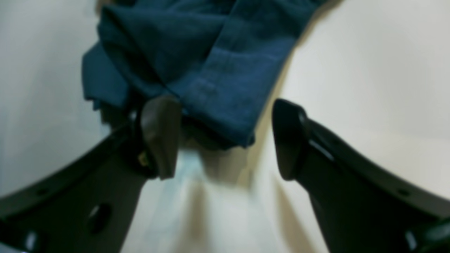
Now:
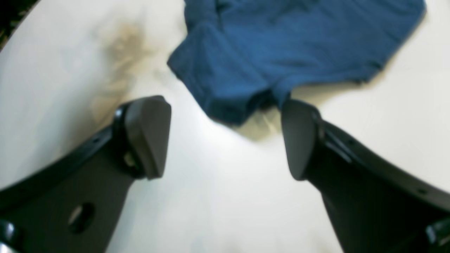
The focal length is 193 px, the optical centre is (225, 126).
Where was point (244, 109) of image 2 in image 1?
moved
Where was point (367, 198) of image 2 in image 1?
on the gripper
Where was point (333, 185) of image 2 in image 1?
on the gripper
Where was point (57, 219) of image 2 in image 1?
on the gripper
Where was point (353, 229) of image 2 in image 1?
on the gripper
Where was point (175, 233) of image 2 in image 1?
out of view
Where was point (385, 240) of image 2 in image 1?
on the gripper
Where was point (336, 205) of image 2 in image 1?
on the gripper
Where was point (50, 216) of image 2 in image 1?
on the gripper
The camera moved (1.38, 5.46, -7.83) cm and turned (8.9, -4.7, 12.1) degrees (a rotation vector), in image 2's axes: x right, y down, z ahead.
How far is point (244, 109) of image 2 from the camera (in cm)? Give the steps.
In image 1: it moved, so can't triangulate
Depth by eye ~ 21.6 cm
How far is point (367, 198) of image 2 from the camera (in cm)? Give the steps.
In image 1: it moves with the camera, so can't triangulate
Depth by eye ~ 5.6 cm
